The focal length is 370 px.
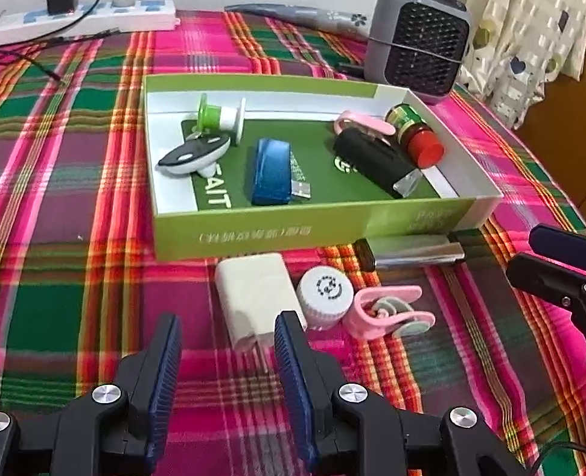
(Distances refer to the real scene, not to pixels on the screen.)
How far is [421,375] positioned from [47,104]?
1.088ft

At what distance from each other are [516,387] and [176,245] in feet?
0.693

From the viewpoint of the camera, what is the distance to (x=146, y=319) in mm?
158

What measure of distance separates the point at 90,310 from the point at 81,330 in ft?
0.036

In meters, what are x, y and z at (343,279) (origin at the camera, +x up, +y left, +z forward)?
(-0.020, -0.025, 0.179)

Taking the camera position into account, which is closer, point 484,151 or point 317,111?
point 317,111

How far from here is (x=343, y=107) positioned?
0.316 meters

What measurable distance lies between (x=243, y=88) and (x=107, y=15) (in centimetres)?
25.1

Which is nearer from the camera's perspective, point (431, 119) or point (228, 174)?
point (228, 174)

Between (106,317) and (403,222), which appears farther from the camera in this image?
(403,222)

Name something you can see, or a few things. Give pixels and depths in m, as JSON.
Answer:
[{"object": "green tray", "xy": [317, 227], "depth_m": 0.195}, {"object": "black-and-white oval gadget", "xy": [194, 155], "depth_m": 0.205}, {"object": "pink clip", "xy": [389, 309], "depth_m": 0.184}, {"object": "white charger", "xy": [254, 294], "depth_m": 0.162}, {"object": "silver bar", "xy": [410, 250], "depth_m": 0.219}, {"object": "white cap", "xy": [324, 294], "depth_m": 0.171}]

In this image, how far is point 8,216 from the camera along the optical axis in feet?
0.558

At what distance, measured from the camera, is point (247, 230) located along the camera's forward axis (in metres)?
0.178

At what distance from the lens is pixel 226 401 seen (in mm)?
144

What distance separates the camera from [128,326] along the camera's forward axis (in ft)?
0.502

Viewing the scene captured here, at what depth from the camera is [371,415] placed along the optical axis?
74 mm

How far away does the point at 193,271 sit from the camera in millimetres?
181

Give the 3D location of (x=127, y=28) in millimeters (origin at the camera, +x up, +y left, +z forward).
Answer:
(261, 194, 371)
